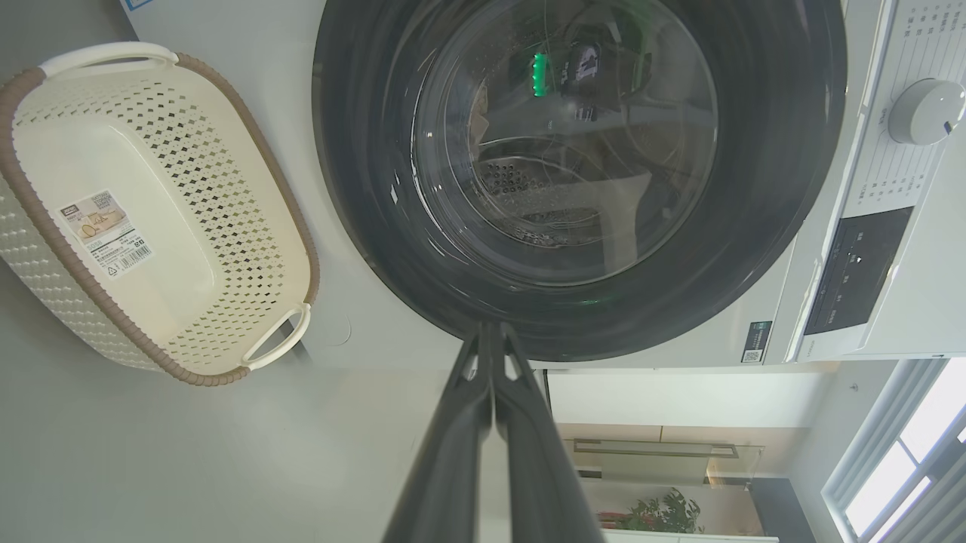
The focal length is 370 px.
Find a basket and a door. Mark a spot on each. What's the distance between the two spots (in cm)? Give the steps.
Basket: at (189, 173), depth ≈ 41.5 cm
Door: at (362, 189), depth ≈ 39.2 cm
Offset in the image plane ≈ 21.4 cm
Depth offset = 41.5 - 39.2 = 2.3 cm
Straight-line distance = sqrt(offset in the image plane^2 + depth offset^2) = sqrt(21.4^2 + 2.3^2) = 21.5 cm
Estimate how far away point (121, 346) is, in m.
0.28
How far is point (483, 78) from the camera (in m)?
0.38
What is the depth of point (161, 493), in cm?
40.6
